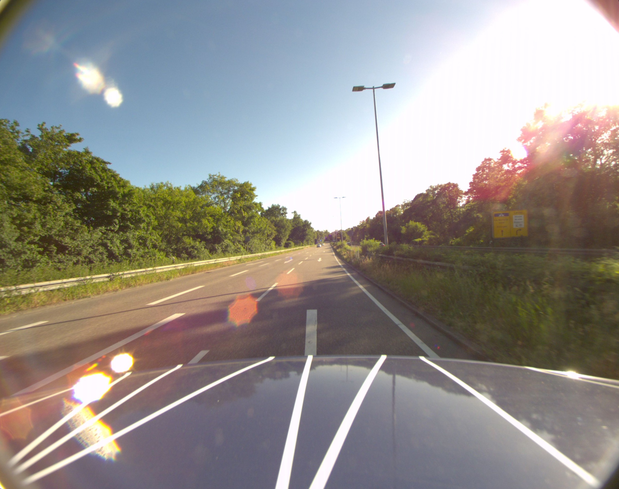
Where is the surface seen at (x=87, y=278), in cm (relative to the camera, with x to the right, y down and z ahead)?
(-889, 125, 866)

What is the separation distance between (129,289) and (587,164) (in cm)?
4224

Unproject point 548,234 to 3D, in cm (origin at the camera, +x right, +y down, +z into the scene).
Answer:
(1822, -97, 1663)

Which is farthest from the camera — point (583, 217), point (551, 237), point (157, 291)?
point (551, 237)

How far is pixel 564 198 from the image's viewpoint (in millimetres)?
20656

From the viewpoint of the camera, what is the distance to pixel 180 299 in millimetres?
7621

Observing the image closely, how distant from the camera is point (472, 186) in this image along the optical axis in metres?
48.3

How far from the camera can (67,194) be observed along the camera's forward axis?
470 inches

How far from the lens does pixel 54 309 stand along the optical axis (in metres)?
7.02

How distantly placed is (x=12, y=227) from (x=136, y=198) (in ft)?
18.1

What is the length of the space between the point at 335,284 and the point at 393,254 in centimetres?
376

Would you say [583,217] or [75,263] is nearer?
[75,263]

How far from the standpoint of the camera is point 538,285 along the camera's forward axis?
3.88 metres

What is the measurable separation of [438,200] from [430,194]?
11.3ft

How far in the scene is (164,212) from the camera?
21923 millimetres

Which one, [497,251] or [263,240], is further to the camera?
[263,240]

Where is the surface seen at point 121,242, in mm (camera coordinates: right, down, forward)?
(-12759, -311, 14648)

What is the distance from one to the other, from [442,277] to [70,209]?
1789 centimetres

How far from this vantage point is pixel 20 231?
36.2 feet

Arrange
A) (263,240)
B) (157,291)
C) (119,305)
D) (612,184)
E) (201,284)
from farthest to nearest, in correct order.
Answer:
1. (263,240)
2. (612,184)
3. (201,284)
4. (157,291)
5. (119,305)

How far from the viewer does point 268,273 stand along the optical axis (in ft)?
44.6

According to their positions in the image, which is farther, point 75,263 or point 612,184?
point 612,184

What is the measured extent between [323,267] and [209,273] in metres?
8.54
